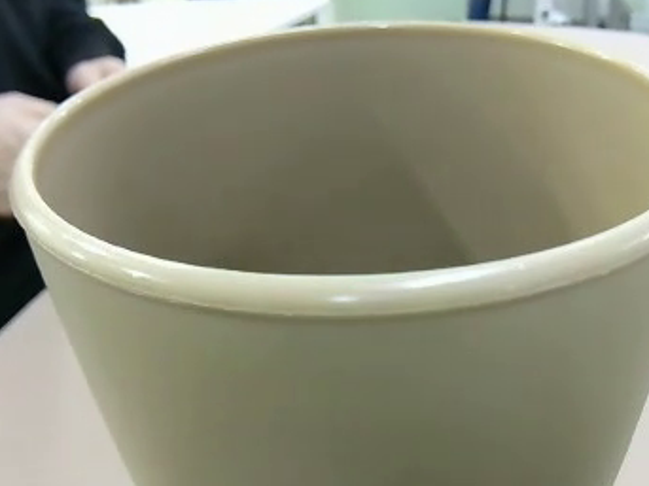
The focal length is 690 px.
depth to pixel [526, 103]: 0.104 metres
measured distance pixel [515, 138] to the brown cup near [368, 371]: 0.067 metres
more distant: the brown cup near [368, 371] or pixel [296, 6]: pixel [296, 6]
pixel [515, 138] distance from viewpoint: 0.108 metres
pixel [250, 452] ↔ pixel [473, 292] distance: 0.026 metres
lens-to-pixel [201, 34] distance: 1.029 metres
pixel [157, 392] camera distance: 0.061 metres
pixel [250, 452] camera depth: 0.061 metres
